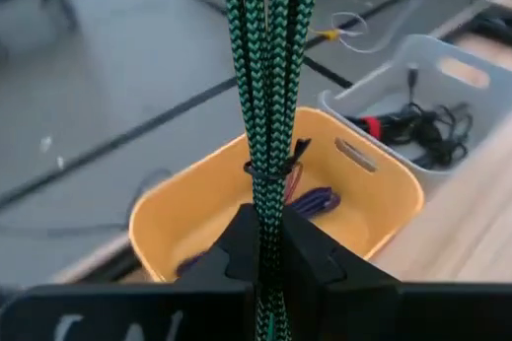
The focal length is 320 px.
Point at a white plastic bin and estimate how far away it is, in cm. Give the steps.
Pixel: (487, 86)
Endpoints: (391, 60), (475, 147)
Span in the image = sqrt((475 - 391)^2 + (147 - 60)^2) = 121 px
True span ≈ 14.4 cm
Distance = focal length * true span / span in the image = 320 * 14.4 / 121 = 38.1 cm
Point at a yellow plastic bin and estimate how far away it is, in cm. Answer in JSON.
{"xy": [184, 211], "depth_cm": 28.8}
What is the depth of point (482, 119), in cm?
37.0
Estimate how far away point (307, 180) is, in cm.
34.9
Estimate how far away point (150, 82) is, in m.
1.874
